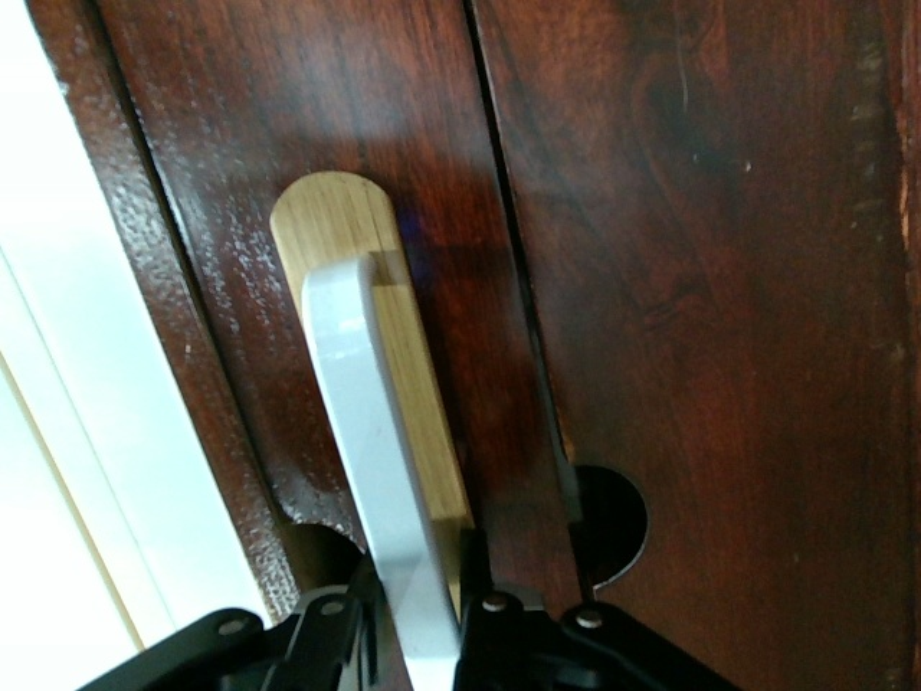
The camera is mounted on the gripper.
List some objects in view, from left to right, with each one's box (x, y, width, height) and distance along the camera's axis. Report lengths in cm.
- dark wooden cabinet: [30, 0, 888, 691], 14.1 cm
- light wooden board: [271, 173, 201, 430], 13.0 cm

